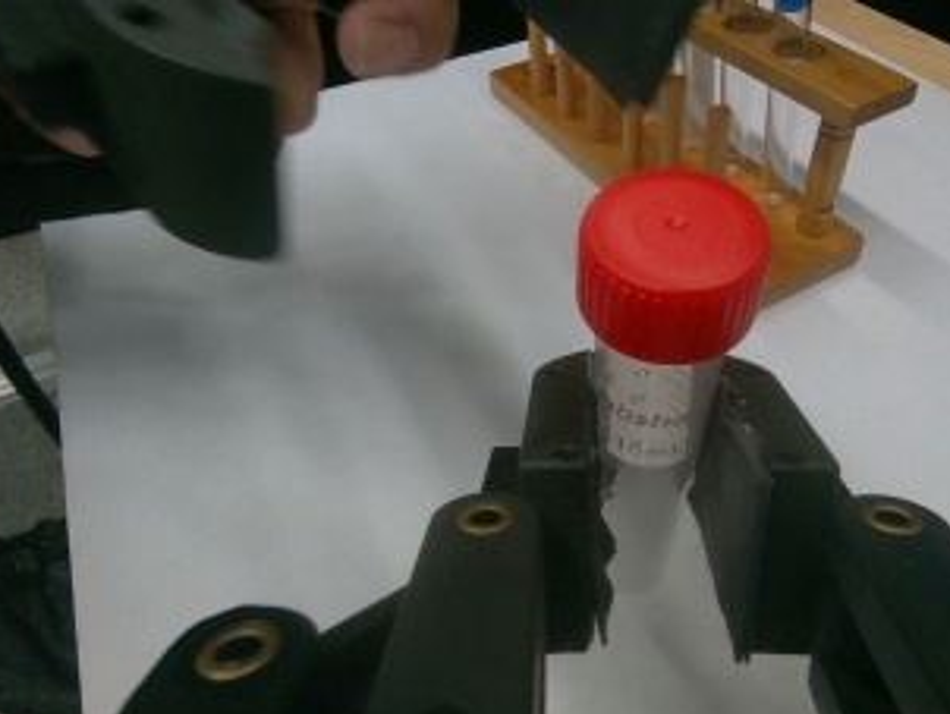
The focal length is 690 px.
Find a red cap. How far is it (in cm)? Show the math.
Position in the image: (677, 237)
Edge pixels: (674, 171), (674, 363)
Apparent span = 363 − 171 = 192 px
Physical span ≈ 1.9 cm
Depth = focal length × physical span ÷ apparent span = 690 × 1.9 ÷ 192 = 6.8 cm
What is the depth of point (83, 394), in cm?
27.1
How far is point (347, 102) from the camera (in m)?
0.421
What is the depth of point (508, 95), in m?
0.404
